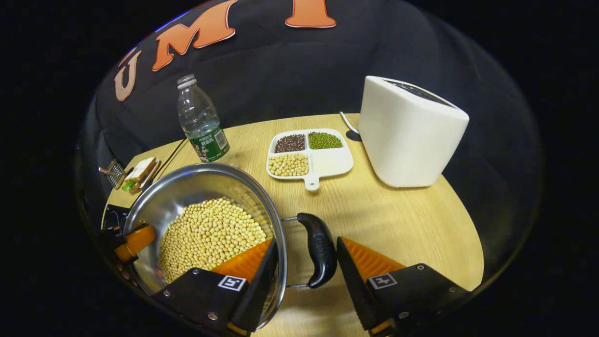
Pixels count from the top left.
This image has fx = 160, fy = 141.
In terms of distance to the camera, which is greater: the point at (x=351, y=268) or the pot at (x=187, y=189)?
The pot at (x=187, y=189).

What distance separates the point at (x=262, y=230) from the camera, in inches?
Around 7.2 inches.

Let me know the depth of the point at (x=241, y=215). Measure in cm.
Around 20.4 centimetres.

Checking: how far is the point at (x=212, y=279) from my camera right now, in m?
Around 0.056 metres.

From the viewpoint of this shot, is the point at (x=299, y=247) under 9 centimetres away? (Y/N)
N.

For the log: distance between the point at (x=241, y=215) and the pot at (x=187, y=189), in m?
Around 0.110 metres.

